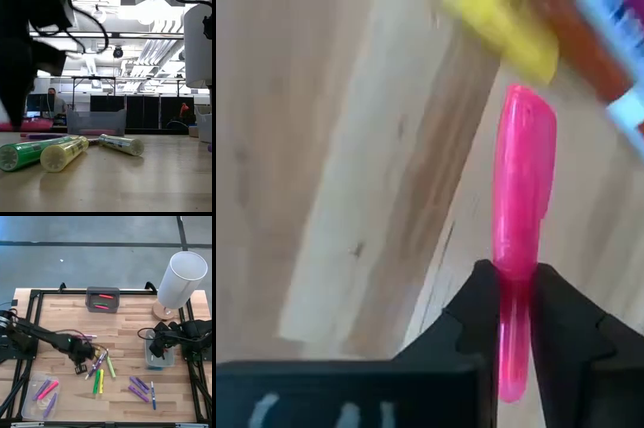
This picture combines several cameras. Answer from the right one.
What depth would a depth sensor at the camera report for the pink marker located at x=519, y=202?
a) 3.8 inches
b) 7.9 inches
a)
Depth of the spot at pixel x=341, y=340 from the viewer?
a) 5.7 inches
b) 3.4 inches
a)
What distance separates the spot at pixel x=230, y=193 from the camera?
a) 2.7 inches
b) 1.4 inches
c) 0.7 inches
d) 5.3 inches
d)
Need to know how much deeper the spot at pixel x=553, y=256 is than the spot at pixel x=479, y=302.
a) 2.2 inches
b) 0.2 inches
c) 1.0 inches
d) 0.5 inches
a)
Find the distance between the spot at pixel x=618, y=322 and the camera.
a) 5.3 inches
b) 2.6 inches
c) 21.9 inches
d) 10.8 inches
b)
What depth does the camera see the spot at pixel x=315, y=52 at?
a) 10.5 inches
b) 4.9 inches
b)
